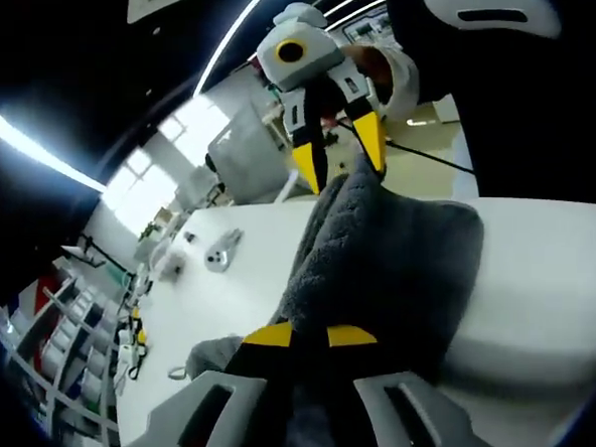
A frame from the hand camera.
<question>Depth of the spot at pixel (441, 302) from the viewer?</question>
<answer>5.7 inches</answer>
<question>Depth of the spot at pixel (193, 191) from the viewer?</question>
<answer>138.6 inches</answer>
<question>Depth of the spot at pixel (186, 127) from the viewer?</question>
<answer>192.5 inches</answer>
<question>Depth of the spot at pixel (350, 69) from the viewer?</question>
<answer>6.6 inches</answer>
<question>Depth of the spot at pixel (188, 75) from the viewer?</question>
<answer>141.5 inches</answer>
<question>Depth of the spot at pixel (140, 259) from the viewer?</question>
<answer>86.6 inches</answer>
